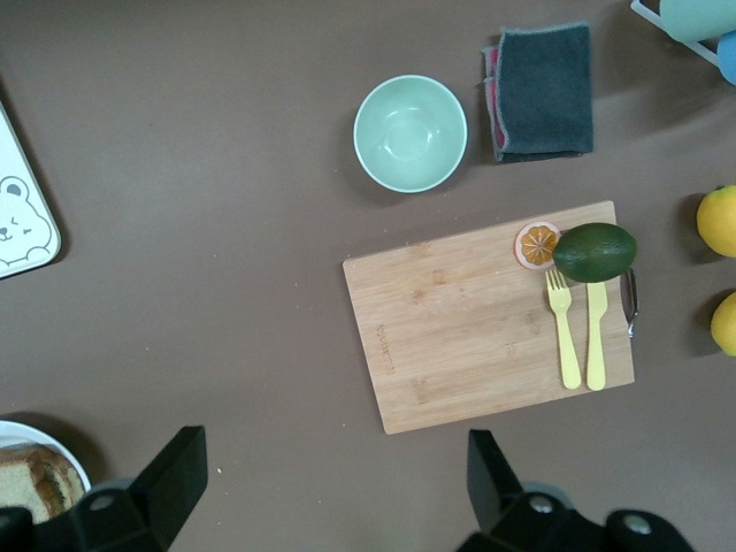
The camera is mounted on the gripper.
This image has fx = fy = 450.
**what is distance between point 317,343 and point 253,269
Measure in centimeters.**
12.4 cm

**Estimate the real-world distance between point 22,185 and point 45,308. Measure in centimeters.**
15.7 cm

**Can you estimate how far point 251,481 is from point 419,354 (centimeters)?**
30.1 cm

**Depth estimate for point 45,308, please. Measure in centimeters.**
57.3 cm

**Give the depth of point 253,269 relative to the camera. Measure in centimeters.**
55.8 cm

**So how far away from us is point 251,481 in this picture (centimeters)?**
61.9 cm

